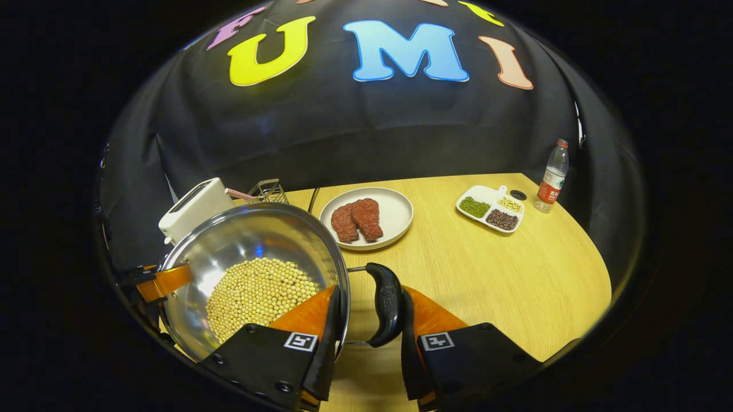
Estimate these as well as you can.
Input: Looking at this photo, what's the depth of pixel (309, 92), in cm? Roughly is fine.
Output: 40
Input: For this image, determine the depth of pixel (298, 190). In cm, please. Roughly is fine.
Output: 56
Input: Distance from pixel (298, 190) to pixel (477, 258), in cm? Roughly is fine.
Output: 54
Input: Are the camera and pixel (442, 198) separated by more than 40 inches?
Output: nope
